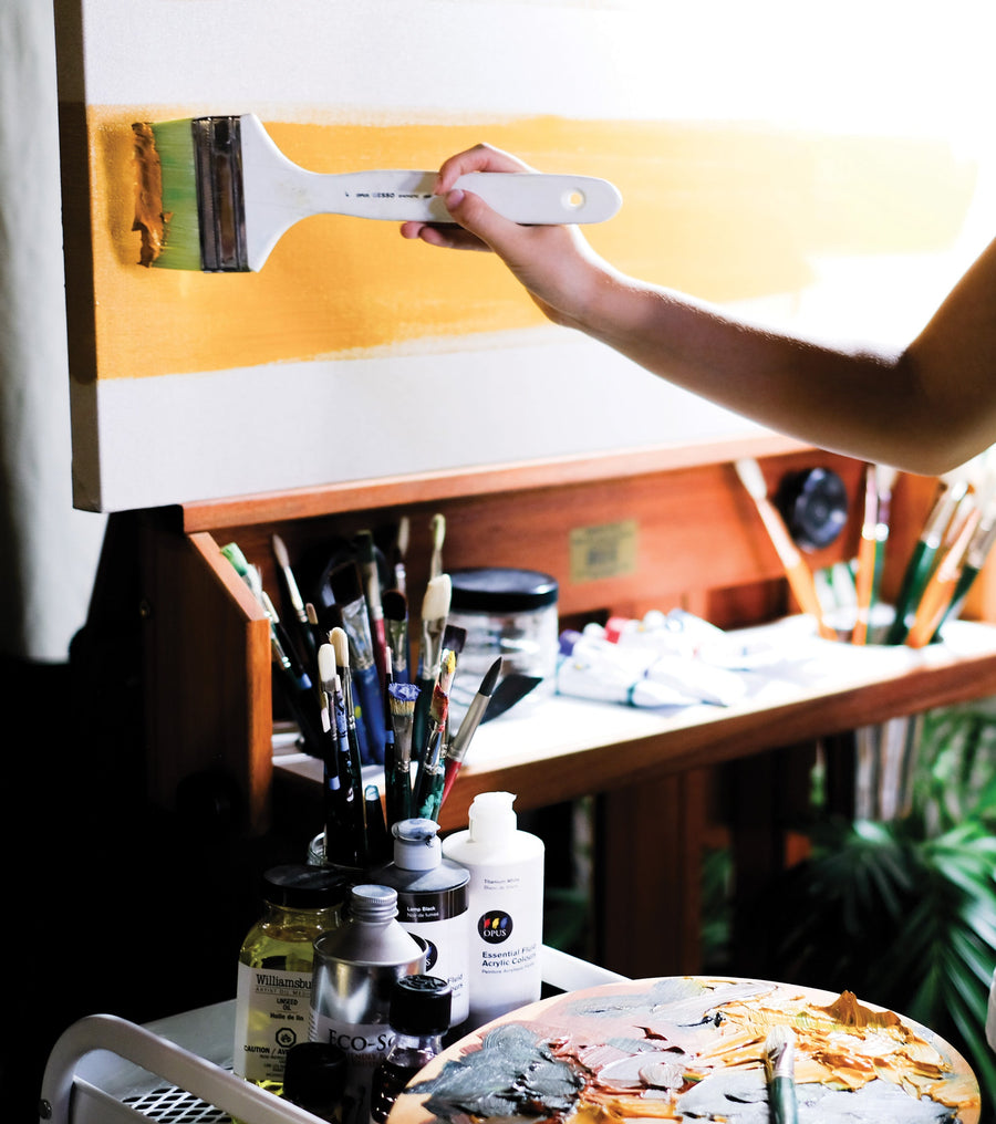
[request] Quick one: depth of the metal tin can at (362, 981)? Reply in plain English.
[reply] In camera coordinates, the metal tin can at (362, 981) has a depth of 1.35 m.
[request] Please, the length of the white plastic bottle with flip cap at (501, 907)? Reply in plain English.
[reply] Based on the photo, the length of the white plastic bottle with flip cap at (501, 907) is estimated at 0.16 m.
[request] narrower than 0.034 m, the paintbrush in jar at (431, 652)?
[reply] Yes.
[request] Does the metal tin can at (362, 981) fit in 0.03 m of space side to side?
[reply] No.
[request] The paintbrush in jar at (431, 652) — depth? Reply in plain English.
[reply] Relative to the camera, the paintbrush in jar at (431, 652) sits at a depth of 1.54 m.
[request] The glass bottle with yellow liquid at (281, 967), length end to end? Reply in plain English.
[reply] Measured along its longest side, the glass bottle with yellow liquid at (281, 967) is about 0.15 m.
[request] What depth would a depth sensor at the camera report for the glass bottle with yellow liquid at (281, 967)? Reply in plain English.
[reply] From where the picture was taken, the glass bottle with yellow liquid at (281, 967) is about 1.43 m away.
[request] Camera-to-white plastic bottle with flip cap at (501, 907) range? Reply in plain English.
[reply] The depth of the white plastic bottle with flip cap at (501, 907) is 1.47 m.
